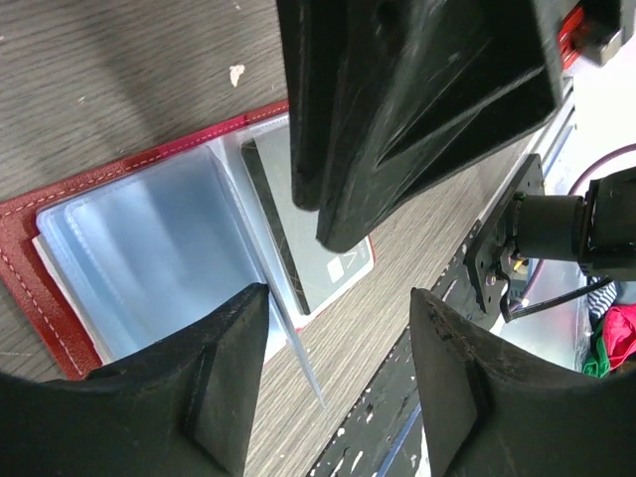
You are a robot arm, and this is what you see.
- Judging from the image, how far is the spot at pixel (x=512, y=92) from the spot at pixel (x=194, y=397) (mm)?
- Best guess: 108 mm.
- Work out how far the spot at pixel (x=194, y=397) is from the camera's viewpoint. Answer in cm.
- It's about 7.5 cm away.
